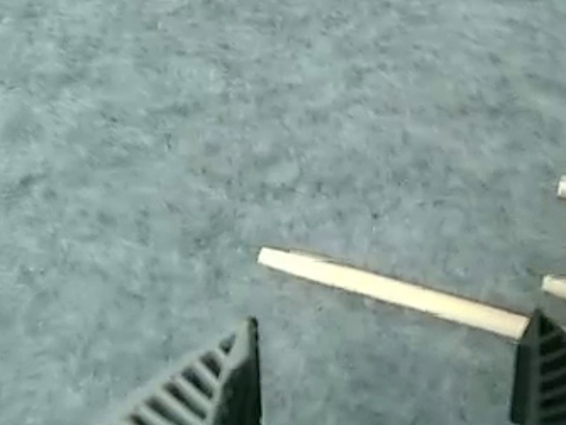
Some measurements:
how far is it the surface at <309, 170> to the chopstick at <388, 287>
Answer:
around 40 mm
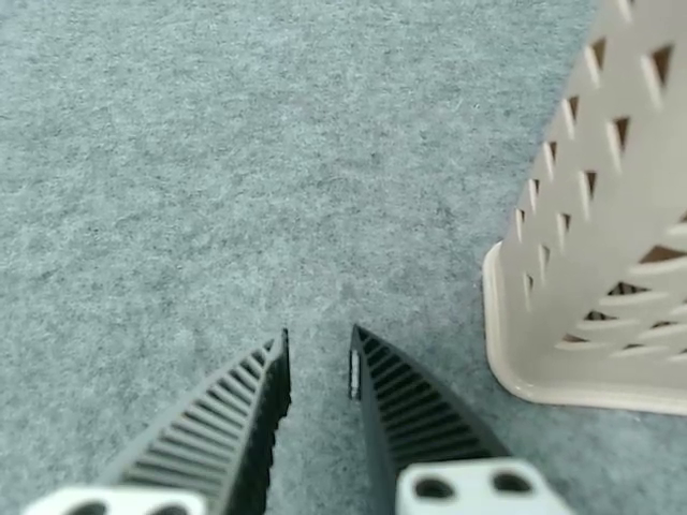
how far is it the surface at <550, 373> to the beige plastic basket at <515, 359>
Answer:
around 13 mm
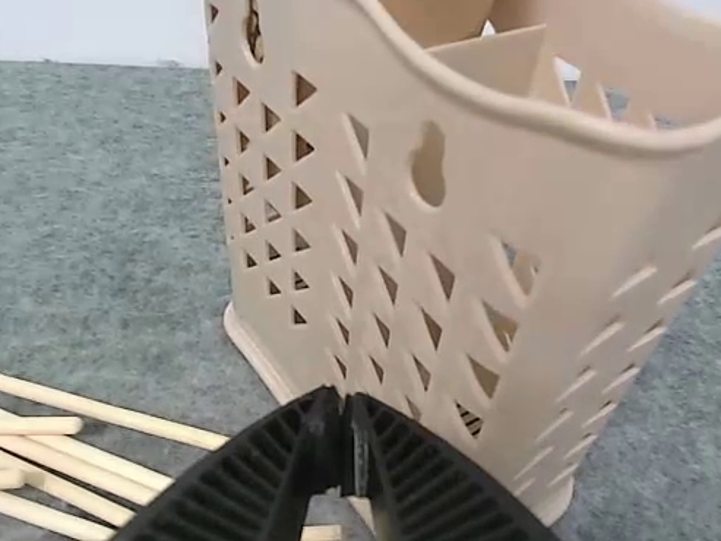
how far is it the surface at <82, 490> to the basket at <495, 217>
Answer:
around 161 mm
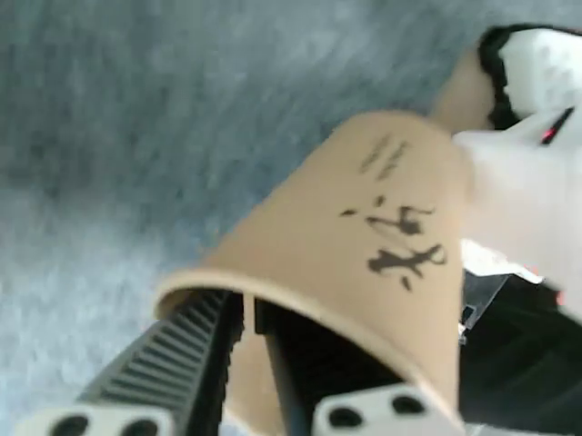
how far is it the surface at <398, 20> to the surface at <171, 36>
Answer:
around 88 mm
